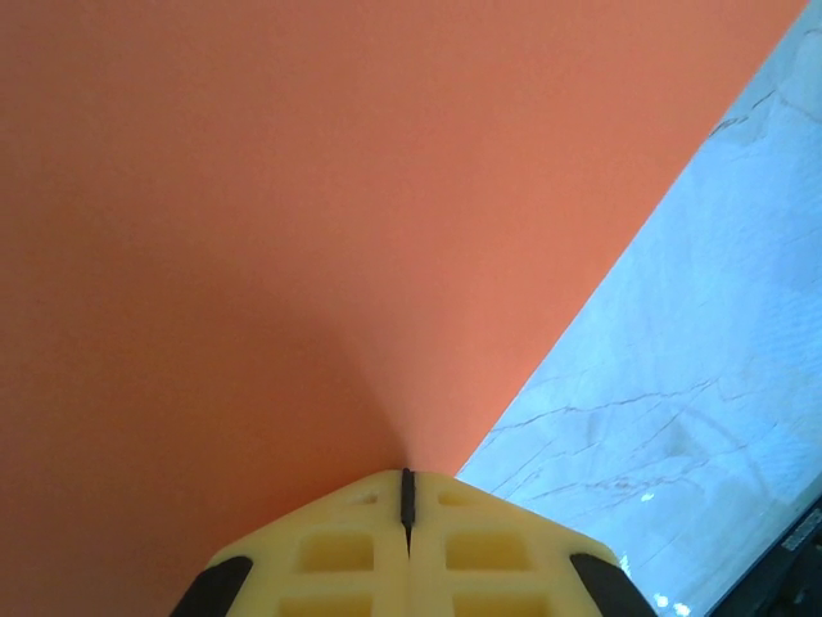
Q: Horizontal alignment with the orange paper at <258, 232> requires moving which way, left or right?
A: Left.
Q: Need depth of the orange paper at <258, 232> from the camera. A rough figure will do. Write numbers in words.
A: Six centimetres.
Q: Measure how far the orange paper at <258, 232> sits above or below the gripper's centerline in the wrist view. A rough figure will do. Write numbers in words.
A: Five centimetres up.
